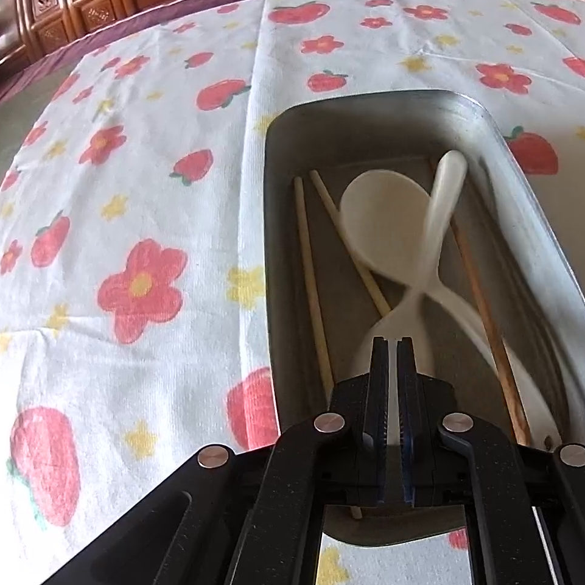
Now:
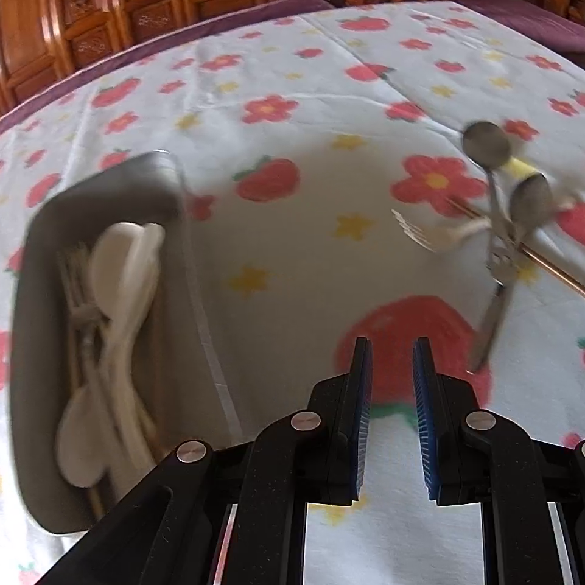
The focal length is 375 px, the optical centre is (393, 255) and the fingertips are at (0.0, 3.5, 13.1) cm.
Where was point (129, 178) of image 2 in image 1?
[406, 111]
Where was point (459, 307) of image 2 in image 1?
out of view
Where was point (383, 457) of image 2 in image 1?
out of view
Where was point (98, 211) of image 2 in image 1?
[345, 137]
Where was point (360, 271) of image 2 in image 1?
out of view
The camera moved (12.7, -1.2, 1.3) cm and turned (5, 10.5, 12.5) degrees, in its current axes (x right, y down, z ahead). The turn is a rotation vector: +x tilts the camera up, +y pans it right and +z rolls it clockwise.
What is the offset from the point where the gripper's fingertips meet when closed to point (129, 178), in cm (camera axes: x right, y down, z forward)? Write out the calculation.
Same point in image 1: (406, 111)
Lens distortion: too large to triangulate
Depth by eye ≈ 19.9 cm
Right of the camera ≈ -17.5 cm
Down from the camera ≈ -5.1 cm
Offset = (right, down, depth) - fingertips = (-17.5, -5.1, 19.9) - (0.0, 3.5, 13.1) = (-17.5, -8.6, 6.8) cm
Between the fingers? no
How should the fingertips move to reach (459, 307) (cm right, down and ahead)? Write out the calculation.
Same point in image 1: out of view, so can't triangulate
Depth by eye ≈ 20.6 cm
Right of the camera = (x - centre x) · depth / focal length = (459 - 393) · 20.6 / 375 = 3.6 cm
Down from the camera = (y - centre y) · depth / focal length = (307 - 255) · 20.6 / 375 = 2.9 cm
Offset = (right, down, depth) - fingertips = (3.6, 2.9, 20.6) - (0.0, 3.5, 13.1) = (3.6, -0.6, 7.5) cm
Between the fingers? no
